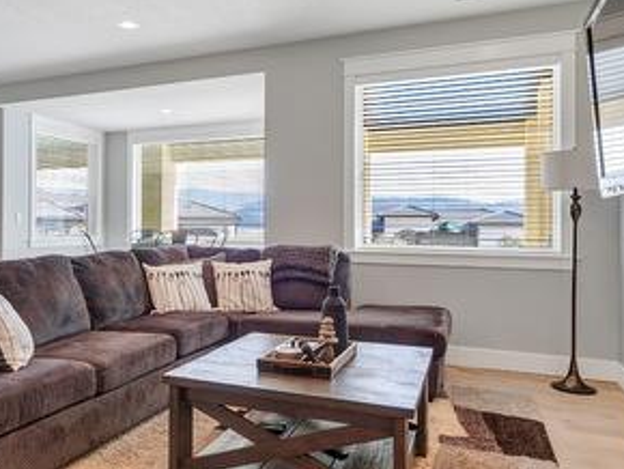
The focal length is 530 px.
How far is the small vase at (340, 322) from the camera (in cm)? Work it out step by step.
Endpoints: (329, 282), (338, 354)
Real size ≈ 31.8 cm
Size in pixels = √((338 - 329)² + (354 - 282)²) = 73 px
Distance from the camera = focal length × real size / size in pixels = 530 × 31.8 / 73 = 230.9 cm
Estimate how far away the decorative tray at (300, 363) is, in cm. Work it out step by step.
Endpoints: (257, 365), (355, 357)
Real size ≈ 38.8 cm
Size in pixels = √((355 - 257)² + (365 - 357)²) = 98 px
Distance from the camera = focal length × real size / size in pixels = 530 × 38.8 / 98 = 209.8 cm
